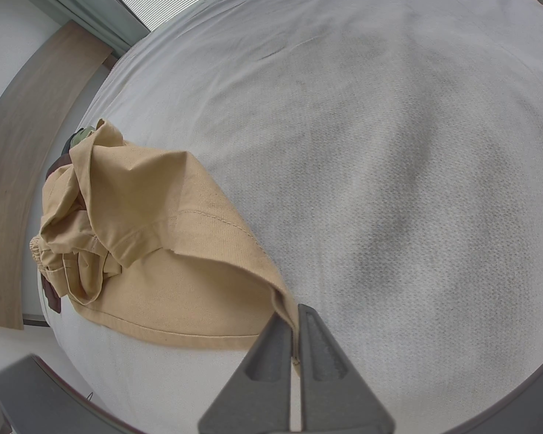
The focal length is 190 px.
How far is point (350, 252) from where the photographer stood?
0.307ft

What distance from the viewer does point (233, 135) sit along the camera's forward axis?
0.153m

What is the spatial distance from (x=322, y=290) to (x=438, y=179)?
0.292 feet

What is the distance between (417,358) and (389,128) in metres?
0.131

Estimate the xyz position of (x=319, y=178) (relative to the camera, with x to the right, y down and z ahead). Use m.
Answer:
(0.029, -0.023, 0.111)

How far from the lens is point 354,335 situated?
0.083 metres

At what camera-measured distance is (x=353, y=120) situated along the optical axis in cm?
11.0

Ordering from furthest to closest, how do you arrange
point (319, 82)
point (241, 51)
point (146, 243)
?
point (241, 51), point (146, 243), point (319, 82)

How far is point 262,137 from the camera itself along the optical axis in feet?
0.456

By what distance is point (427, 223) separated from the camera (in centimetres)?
7.9

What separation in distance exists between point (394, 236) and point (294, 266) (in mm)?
57

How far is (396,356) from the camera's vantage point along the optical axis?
0.233 ft

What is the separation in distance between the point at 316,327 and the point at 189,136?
0.647ft

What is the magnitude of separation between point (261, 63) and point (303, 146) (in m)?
0.128

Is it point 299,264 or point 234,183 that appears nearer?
point 299,264

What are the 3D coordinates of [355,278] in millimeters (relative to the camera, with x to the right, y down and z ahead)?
(42, 32, 89)

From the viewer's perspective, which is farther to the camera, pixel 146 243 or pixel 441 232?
pixel 146 243

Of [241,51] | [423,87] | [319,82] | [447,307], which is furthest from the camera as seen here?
[241,51]

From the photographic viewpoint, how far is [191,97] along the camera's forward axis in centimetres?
20.3

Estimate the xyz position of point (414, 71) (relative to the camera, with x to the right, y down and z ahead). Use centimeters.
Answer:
(10.4, -10.9, 9.4)

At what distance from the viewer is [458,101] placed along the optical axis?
7.7 cm

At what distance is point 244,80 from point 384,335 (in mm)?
235

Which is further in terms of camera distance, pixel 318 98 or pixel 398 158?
pixel 318 98
